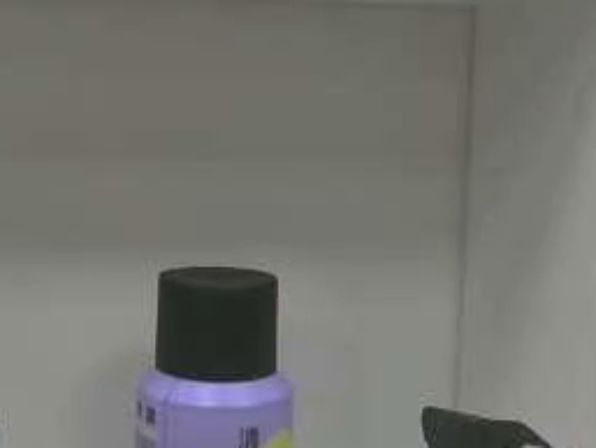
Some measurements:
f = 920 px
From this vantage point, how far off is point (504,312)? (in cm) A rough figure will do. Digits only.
30
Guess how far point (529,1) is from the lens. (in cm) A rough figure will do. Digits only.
28
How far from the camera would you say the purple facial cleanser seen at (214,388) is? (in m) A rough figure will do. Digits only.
0.24
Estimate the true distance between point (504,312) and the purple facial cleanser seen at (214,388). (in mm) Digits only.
102
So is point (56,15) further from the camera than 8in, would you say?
yes
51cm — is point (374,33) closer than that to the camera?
yes
